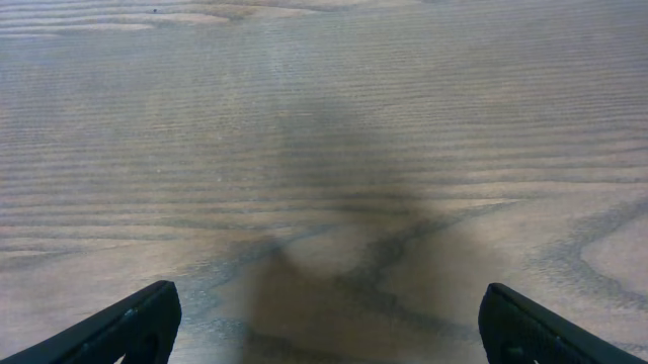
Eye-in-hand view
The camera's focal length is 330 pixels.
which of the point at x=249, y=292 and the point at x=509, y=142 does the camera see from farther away the point at x=509, y=142
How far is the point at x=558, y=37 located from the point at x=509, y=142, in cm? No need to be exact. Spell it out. eleven centimetres
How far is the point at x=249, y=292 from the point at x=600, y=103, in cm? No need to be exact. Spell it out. twenty-five centimetres
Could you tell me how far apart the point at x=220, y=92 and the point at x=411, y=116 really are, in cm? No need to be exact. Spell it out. thirteen centimetres
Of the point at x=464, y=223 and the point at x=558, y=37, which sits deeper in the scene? the point at x=558, y=37
